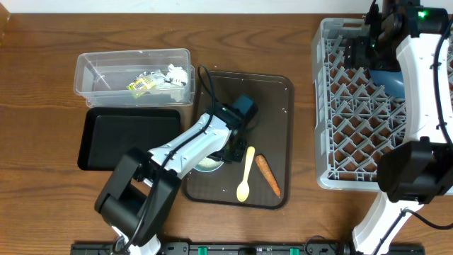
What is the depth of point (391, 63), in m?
0.70
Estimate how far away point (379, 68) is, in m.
0.70
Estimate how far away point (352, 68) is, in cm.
72.6
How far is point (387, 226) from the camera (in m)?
0.59
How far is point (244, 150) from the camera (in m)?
0.79
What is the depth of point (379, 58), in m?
0.66
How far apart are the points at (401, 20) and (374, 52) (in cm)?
13.5
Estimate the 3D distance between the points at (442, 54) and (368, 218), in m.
0.33
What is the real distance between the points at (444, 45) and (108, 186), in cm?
55.3
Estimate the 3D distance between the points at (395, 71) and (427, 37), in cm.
21.8
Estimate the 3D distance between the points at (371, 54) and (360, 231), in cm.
36.8
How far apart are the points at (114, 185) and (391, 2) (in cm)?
58.5
